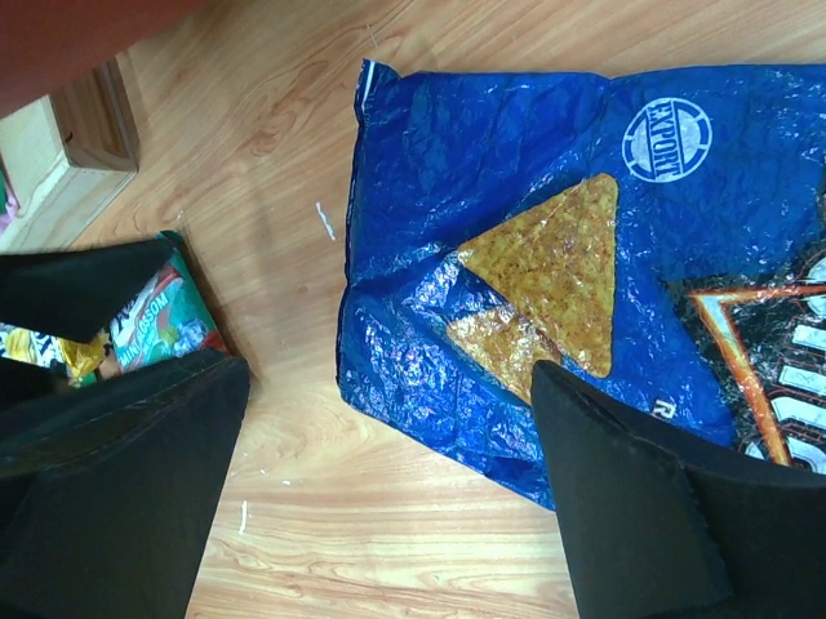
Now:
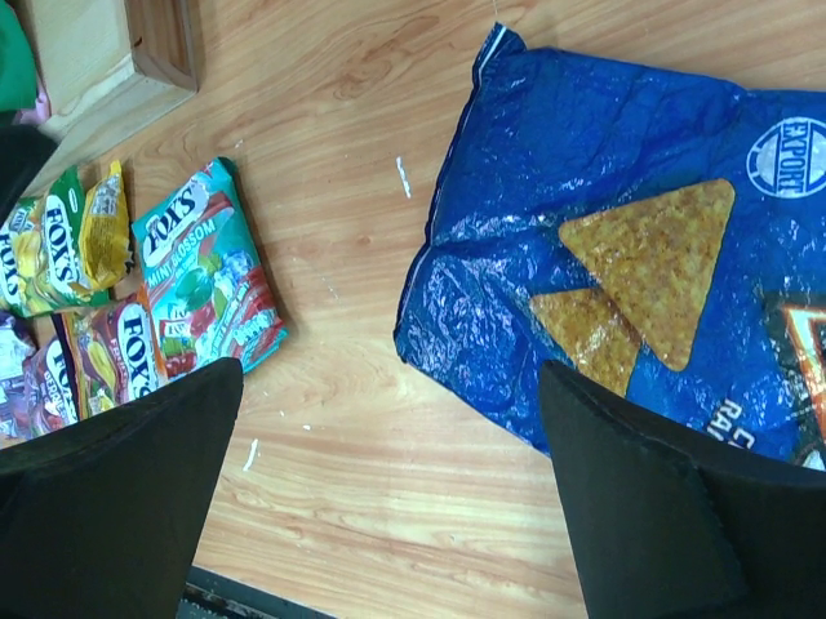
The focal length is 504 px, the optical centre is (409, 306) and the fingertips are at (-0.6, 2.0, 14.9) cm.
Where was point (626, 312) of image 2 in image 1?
[539, 325]
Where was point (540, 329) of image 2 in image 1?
[463, 355]
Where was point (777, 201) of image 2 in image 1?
[658, 187]
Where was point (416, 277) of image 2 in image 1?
[344, 321]
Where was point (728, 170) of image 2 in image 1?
[607, 164]
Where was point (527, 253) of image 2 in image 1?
[435, 281]
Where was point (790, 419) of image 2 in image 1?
[724, 411]
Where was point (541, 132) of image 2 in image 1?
[426, 157]
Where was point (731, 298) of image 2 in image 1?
[637, 294]
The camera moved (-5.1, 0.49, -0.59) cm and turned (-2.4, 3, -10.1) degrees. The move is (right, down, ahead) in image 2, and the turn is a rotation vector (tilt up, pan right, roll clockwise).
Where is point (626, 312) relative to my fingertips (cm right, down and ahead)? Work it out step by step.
In image 1: (539, 325)
Lens distortion: small
Without the rotation = (539, 325) rotated by (2.4, -3, 10.1) degrees = (508, 324)
Disparity in x = 508 - 626 = -118 px
Pixels from centre = 508 - 409 = 99 px
Depth = (focal length * move right - pixels from centre * move ahead) / disparity = (504 * (-5.1) - 99 * (-0.59)) / (-118) = (-2570.4 - (-58.41)) / (-118) = -2511.99 / (-118) = 21.3 cm
Right of the camera = (x - centre x) * depth / focal length = (626 - 409) * 21.3 / 504 = 9.2 cm
Down from the camera = (y - centre y) * depth / focal length = (312 - 306) * 21.3 / 504 = 0.3 cm
From the fingertips = (right, down, depth) - fingertips = (9.2, 0.3, 21.3) - (-0.6, 2.0, 14.9) = (9.8, -1.7, 6.4) cm
Between the fingers? no
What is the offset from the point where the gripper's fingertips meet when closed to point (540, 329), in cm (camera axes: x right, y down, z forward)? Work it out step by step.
In image 1: (463, 355)
Lens distortion: small
Without the rotation = (463, 355) rotated by (2.4, -3, 10.1) degrees = (429, 340)
Disparity in x = 429 - 540 = -111 px
Pixels from centre = 429 - 409 = 20 px
Depth = (focal length * move right - pixels from centre * move ahead) / disparity = (504 * (-5.1) - 20 * (-0.59)) / (-111) = (-2570.4 - (-11.8)) / (-111) = -2558.6 / (-111) = 23.1 cm
Right of the camera = (x - centre x) * depth / focal length = (540 - 409) * 23.1 / 504 = 6.0 cm
Down from the camera = (y - centre y) * depth / focal length = (329 - 306) * 23.1 / 504 = 1.1 cm
From the fingertips = (right, down, depth) - fingertips = (6.0, 1.1, 23.1) - (-0.6, 2.0, 14.9) = (6.6, -0.9, 8.2) cm
Between the fingers? no
